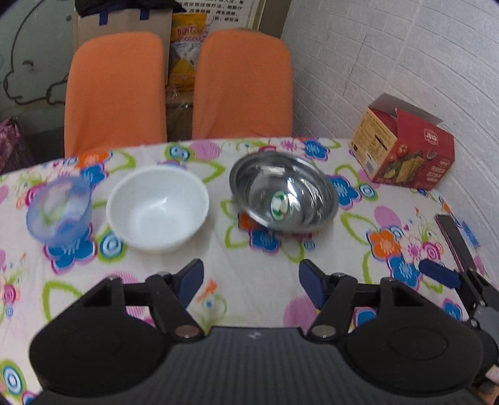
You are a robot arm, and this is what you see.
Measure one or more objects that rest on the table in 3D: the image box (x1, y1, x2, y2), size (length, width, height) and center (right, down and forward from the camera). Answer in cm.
white bowl: [106, 166, 209, 251], [11.0, 10.9, 4.5], [-10.6, 1.2, 25.6] cm
stainless steel bowl: [230, 151, 338, 233], [14.0, 12.6, 4.4], [4.3, -0.6, 30.9] cm

